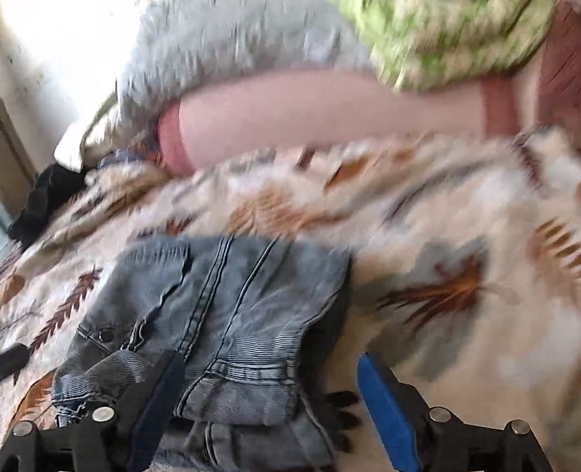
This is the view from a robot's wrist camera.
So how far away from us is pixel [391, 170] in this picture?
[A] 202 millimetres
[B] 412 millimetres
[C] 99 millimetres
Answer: B
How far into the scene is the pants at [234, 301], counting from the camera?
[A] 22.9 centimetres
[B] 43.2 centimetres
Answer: A
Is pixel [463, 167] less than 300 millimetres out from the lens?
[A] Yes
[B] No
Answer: B
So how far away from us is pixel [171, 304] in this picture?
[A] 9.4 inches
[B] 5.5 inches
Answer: A
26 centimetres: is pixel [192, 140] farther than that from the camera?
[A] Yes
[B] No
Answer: A
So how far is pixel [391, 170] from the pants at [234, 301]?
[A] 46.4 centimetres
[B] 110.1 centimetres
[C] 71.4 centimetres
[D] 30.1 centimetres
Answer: D
